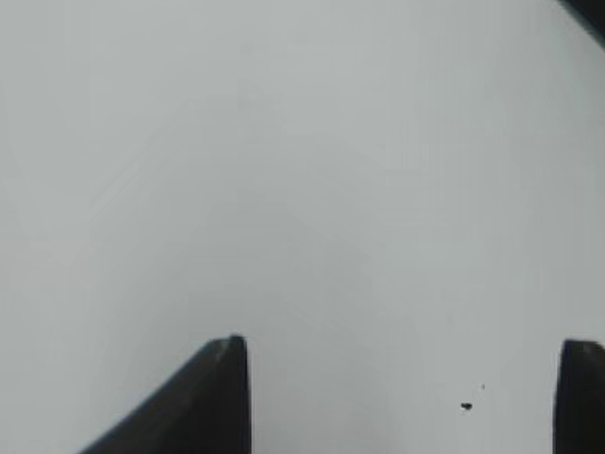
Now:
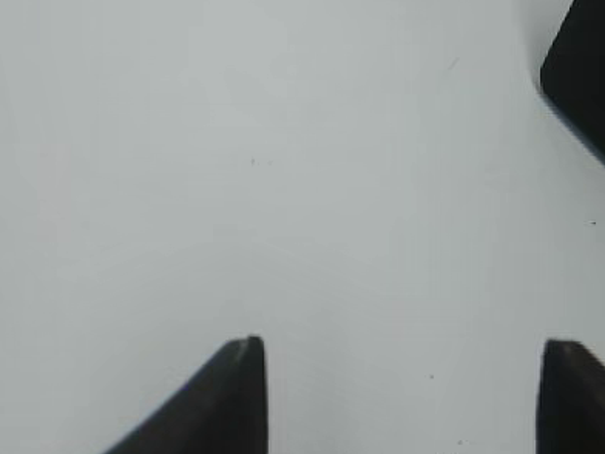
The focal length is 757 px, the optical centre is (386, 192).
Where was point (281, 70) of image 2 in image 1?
out of view
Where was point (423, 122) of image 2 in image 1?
[422, 33]
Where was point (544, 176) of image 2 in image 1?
[557, 86]
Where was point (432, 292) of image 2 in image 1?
[446, 231]
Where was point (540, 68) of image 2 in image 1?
out of view
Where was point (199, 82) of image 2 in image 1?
[174, 6]
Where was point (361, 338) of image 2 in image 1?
[377, 289]
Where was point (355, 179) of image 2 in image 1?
[354, 108]
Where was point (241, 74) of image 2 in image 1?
out of view
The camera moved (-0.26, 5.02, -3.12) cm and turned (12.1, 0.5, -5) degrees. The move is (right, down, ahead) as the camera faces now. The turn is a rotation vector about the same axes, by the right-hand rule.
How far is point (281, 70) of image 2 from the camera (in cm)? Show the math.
Match in image 1: out of view, so can't triangulate
Depth by eye: about 53.1 cm
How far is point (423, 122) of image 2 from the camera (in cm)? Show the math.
Match in image 1: (422, 33)
Lens distortion: small
Corrected for the turn = (422, 33) rotated by (-12.1, -0.5, 5) degrees = (421, 198)
Shift in y = 198 - 122 = 76 px
Pixels from centre = 198 - 192 = 6 px
Depth = (focal length * move down - pixels from centre * move ahead) / shift = (757 * 5.02 - 6 * (-3.12)) / 76 = (3800.14 - (-18.72)) / 76 = 3818.86 / 76 = 50.2 cm
